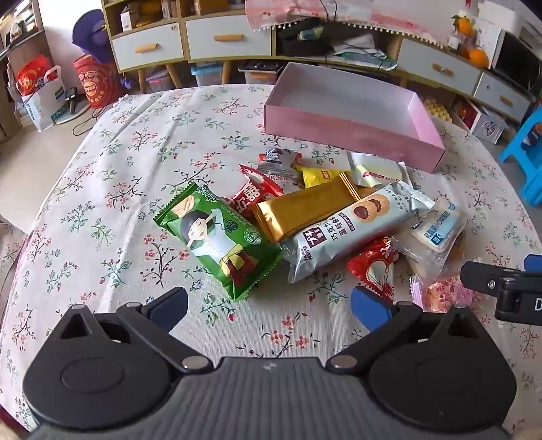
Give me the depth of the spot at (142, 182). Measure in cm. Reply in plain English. The range from the camera to the spot at (142, 182) is 28.0 cm.
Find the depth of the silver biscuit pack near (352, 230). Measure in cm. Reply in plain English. From the viewpoint of this photo, the silver biscuit pack near (352, 230) is 19.5 cm away.
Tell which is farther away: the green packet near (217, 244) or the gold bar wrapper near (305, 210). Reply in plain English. For the green packet near (217, 244) versus the gold bar wrapper near (305, 210), the deeper object is the gold bar wrapper.
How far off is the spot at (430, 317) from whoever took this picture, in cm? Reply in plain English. The distance from the camera to the spot at (430, 317) comes out to 8.2 cm.
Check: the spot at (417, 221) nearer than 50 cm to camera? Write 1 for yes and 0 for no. 1
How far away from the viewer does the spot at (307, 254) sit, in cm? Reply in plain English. The range from the camera to the spot at (307, 254) is 19.7 cm.
